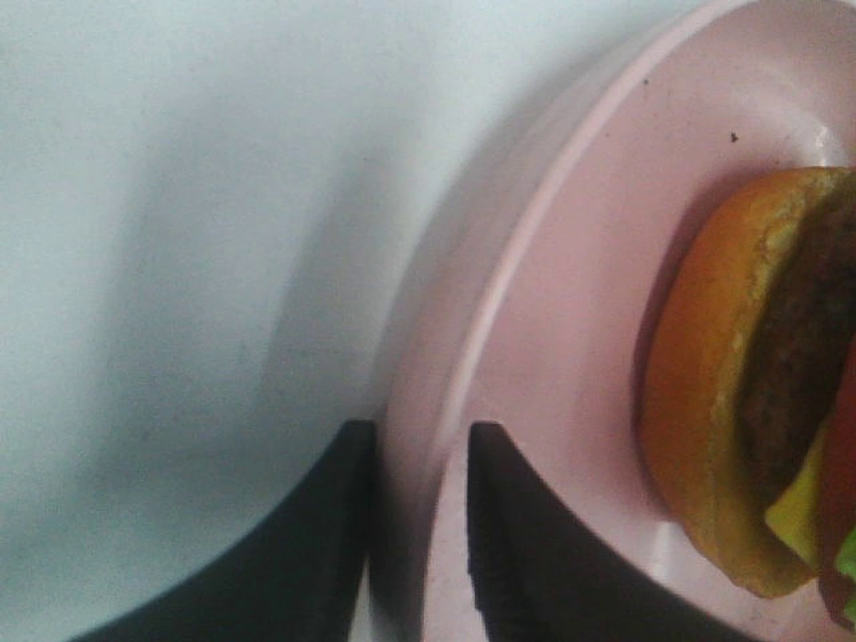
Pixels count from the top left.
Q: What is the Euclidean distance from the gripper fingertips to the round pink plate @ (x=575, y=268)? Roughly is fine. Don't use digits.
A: Fifty millimetres.
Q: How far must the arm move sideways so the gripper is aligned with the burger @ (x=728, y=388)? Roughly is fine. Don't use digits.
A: Right: fifty-eight millimetres.
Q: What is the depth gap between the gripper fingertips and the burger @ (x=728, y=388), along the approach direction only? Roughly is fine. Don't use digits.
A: Twelve millimetres.
